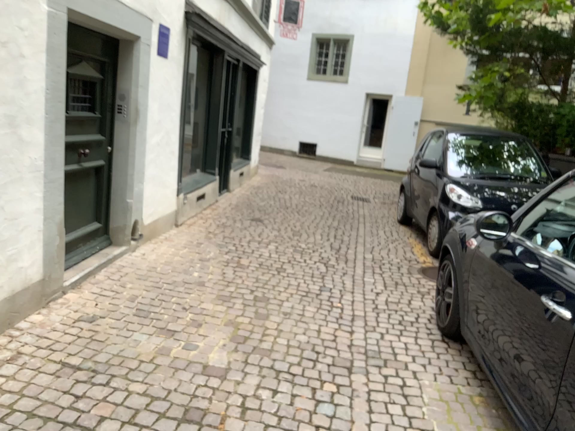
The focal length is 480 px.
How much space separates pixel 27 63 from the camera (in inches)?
105

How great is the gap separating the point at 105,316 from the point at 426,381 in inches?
79.0

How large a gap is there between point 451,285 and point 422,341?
439mm

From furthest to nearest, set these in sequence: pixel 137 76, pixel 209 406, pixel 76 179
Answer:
pixel 137 76
pixel 76 179
pixel 209 406

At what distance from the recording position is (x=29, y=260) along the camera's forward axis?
2.91 m

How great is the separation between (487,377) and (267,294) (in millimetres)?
1695

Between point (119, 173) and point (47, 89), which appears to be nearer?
point (47, 89)

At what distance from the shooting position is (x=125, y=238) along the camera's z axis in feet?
14.6

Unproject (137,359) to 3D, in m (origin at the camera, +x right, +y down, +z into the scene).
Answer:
(-0.80, 0.79, 2.64)

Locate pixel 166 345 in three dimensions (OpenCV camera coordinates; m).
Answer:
(-0.68, 0.76, 2.83)

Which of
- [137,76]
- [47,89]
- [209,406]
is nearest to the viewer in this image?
[209,406]

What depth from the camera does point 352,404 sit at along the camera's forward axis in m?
2.51

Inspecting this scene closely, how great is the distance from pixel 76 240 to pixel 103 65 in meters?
1.42

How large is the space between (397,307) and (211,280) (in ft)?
5.04

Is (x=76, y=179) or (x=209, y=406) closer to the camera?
(x=209, y=406)

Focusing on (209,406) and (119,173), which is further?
(119,173)

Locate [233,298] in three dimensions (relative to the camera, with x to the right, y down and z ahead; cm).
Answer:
(-37, 63, 366)

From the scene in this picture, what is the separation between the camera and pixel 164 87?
191 inches

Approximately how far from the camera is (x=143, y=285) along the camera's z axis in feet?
12.0

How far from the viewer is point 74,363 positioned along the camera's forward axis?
251cm

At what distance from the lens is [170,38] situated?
187 inches

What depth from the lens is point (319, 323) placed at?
136 inches

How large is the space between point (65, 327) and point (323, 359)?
1.55 metres
